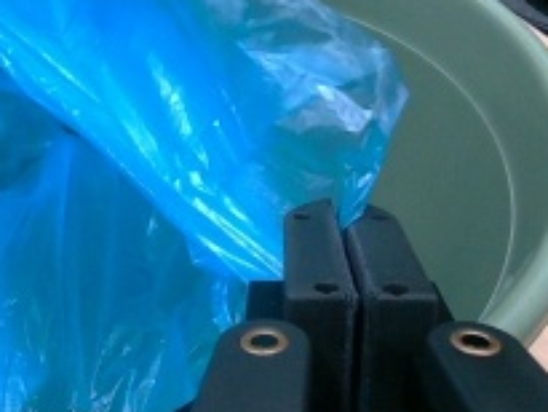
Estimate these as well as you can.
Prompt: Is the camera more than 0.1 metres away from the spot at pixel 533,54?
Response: Yes.

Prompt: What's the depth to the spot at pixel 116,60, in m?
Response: Approximately 0.132 metres.

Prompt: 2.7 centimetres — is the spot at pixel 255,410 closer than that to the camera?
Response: No.

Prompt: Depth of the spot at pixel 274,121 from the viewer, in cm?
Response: Approximately 13.0 centimetres.

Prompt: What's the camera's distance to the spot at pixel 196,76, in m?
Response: Approximately 0.135 metres.

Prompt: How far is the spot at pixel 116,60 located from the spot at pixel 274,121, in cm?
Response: Approximately 3.8 centimetres.

